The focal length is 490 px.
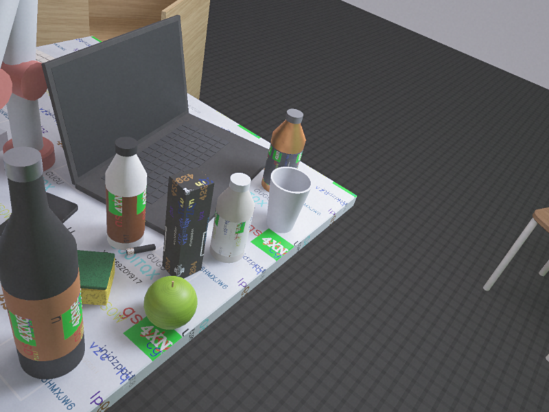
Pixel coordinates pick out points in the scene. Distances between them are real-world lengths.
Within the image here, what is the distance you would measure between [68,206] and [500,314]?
192.9 cm

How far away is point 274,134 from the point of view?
89.2 centimetres

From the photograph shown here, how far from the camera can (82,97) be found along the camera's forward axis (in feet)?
2.63

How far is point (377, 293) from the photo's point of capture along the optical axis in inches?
81.62

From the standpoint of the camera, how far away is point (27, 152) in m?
0.43

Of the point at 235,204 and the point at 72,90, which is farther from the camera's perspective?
the point at 72,90

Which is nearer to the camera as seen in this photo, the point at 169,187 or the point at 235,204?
the point at 169,187

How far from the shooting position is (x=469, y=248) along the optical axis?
2.43 meters

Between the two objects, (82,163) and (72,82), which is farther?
(82,163)

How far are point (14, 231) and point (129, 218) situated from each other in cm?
27.0

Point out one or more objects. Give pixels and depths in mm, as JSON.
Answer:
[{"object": "battery", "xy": [141, 249], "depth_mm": 761}, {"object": "laptop", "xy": [143, 110], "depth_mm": 953}, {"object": "bottle", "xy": [40, 274], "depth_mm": 473}, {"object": "cup", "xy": [286, 200], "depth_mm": 810}]

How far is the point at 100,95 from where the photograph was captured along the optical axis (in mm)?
839

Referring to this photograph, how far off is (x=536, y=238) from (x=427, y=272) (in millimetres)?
811

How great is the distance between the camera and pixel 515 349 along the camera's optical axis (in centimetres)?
198.9

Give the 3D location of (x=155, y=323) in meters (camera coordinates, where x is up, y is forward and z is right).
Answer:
(-0.154, 0.643, -0.157)

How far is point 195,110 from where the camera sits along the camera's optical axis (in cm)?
113.1

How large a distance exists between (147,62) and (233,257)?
42.2cm

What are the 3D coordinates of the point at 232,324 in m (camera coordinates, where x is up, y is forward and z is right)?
(-0.439, 1.808, -0.154)
